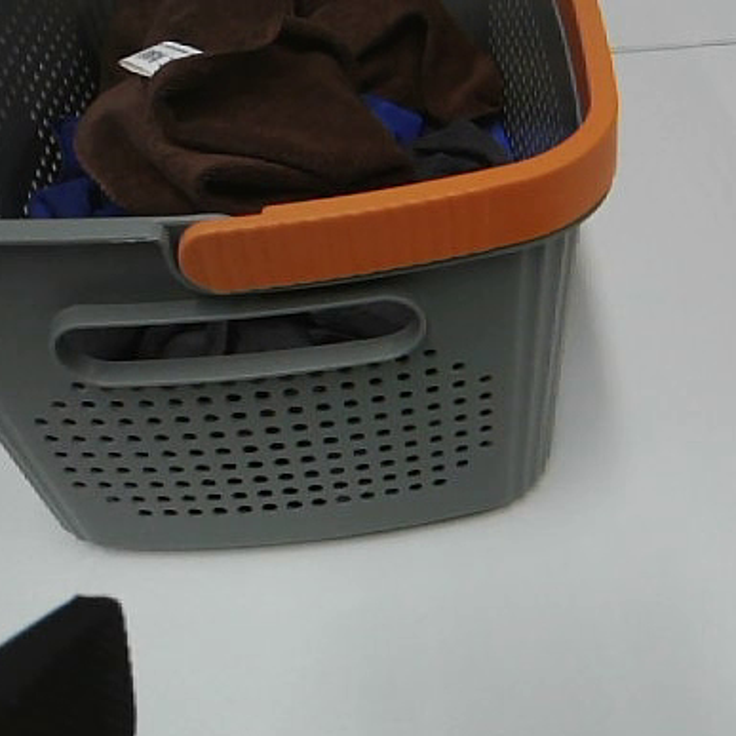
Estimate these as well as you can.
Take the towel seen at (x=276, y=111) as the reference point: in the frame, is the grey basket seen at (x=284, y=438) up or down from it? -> down
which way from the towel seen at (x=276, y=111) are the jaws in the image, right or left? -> right
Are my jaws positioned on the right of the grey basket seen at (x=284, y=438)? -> yep
